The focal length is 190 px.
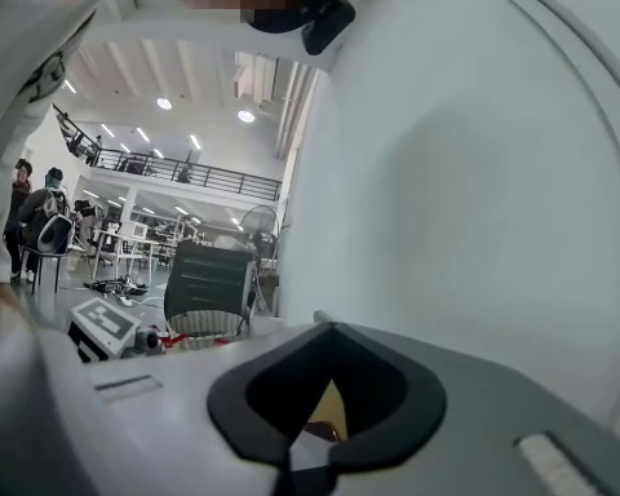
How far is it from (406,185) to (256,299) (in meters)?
1.401

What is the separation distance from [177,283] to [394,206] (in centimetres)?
128.7

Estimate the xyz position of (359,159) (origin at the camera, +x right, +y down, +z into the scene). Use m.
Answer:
(0.141, -0.256, 0.514)

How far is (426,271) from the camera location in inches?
9.76

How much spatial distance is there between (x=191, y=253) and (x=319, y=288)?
2.911ft

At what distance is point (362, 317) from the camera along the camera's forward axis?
406 mm

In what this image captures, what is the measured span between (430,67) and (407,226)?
31.6cm

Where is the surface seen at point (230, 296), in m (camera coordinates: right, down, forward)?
(-0.504, 0.309, 1.206)

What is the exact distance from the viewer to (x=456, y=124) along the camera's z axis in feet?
0.649

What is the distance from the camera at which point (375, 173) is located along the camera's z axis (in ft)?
1.393

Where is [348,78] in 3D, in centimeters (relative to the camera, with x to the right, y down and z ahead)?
(15.9, -78.9, 70.1)

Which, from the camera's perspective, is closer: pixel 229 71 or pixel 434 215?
pixel 434 215

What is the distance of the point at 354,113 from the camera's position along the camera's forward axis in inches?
23.04

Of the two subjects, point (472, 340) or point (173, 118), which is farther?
point (173, 118)

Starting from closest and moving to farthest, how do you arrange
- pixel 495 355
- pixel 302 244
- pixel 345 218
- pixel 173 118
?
pixel 495 355 < pixel 345 218 < pixel 302 244 < pixel 173 118

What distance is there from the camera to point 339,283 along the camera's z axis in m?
0.561

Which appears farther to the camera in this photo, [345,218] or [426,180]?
[345,218]

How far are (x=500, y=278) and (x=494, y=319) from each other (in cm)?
4.3

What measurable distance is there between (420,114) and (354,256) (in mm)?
351

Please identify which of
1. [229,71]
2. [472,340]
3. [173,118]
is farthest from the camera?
[173,118]

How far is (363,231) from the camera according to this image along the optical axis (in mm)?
453

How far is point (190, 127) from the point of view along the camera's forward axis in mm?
5196

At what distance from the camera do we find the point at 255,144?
591.3 centimetres
